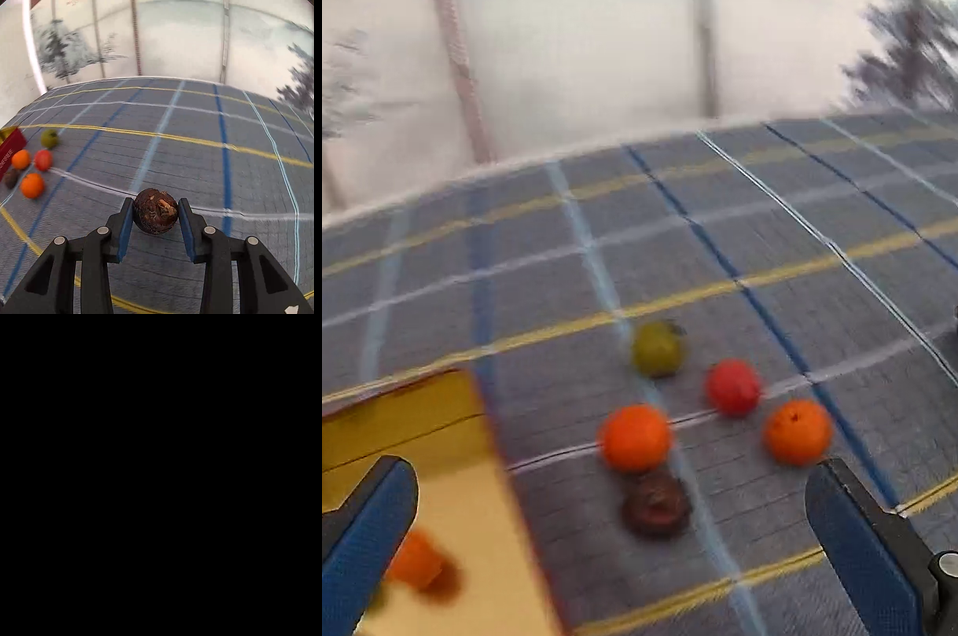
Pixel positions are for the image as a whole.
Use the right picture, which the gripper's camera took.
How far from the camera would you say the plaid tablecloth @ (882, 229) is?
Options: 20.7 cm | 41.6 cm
41.6 cm
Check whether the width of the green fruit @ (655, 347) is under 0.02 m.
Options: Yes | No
No
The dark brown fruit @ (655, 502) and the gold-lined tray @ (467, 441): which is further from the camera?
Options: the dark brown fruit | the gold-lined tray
the gold-lined tray
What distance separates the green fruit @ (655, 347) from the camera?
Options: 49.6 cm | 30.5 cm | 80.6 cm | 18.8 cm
30.5 cm
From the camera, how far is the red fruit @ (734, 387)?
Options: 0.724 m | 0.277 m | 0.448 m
0.277 m
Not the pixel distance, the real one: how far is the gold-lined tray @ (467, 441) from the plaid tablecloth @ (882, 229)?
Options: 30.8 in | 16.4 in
16.4 in
